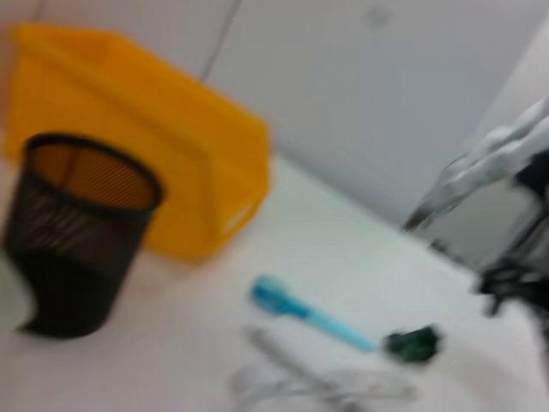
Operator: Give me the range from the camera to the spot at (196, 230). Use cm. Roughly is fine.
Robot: Approximately 54 centimetres
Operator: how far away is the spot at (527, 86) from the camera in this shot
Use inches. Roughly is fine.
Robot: Approximately 78 inches
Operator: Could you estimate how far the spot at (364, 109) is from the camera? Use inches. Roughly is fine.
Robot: Approximately 32 inches
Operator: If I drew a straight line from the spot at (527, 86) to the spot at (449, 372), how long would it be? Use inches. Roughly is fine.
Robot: Approximately 65 inches
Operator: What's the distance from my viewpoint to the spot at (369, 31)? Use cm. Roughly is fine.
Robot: Approximately 79 centimetres
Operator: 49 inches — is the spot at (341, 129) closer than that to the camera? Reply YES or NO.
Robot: YES
